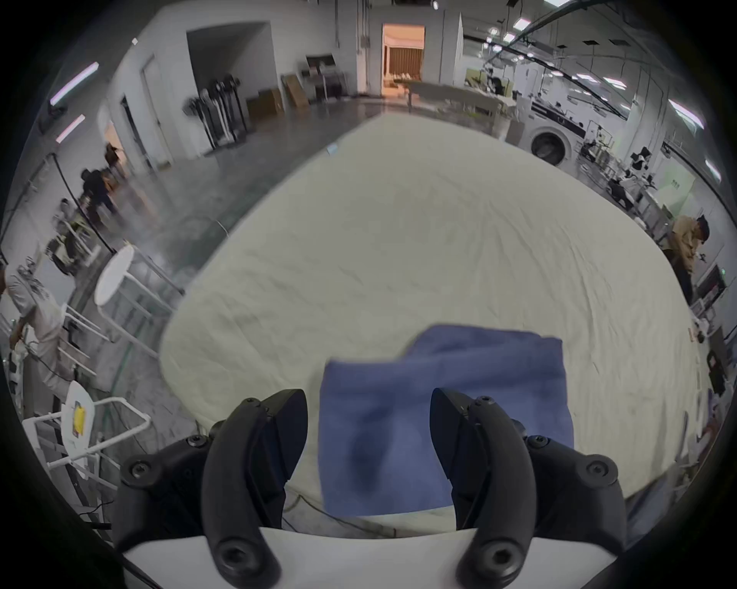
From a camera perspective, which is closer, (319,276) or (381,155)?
(319,276)

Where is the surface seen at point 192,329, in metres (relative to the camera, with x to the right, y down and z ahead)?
(-0.209, 0.041, 0.201)

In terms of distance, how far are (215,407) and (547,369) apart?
35.6cm

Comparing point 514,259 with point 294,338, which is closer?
point 294,338

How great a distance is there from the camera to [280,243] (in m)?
0.275

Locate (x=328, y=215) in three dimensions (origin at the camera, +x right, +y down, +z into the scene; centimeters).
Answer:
(-6.2, -12.1, 31.2)

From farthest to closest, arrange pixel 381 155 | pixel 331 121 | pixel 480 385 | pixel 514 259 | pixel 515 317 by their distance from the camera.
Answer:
1. pixel 331 121
2. pixel 381 155
3. pixel 514 259
4. pixel 515 317
5. pixel 480 385

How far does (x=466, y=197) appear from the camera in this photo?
36.9 cm

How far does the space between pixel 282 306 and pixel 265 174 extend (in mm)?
1920

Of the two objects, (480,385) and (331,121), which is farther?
(331,121)

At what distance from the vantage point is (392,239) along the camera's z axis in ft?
0.957

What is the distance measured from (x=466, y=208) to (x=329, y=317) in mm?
308

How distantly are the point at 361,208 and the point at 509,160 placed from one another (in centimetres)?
60.8

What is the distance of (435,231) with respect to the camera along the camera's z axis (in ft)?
1.018

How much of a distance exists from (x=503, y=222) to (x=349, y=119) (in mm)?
3415

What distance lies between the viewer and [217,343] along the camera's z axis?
196mm

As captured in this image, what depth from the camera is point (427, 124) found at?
0.667 metres

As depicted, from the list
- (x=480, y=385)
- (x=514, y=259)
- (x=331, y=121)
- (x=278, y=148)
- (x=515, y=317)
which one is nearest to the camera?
(x=480, y=385)

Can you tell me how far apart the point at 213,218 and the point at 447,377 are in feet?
6.085

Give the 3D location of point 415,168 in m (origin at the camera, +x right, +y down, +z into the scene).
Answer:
(0.102, -0.279, 0.421)

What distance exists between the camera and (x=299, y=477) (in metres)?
0.144

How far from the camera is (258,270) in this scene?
24.9 cm

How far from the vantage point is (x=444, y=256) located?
283mm
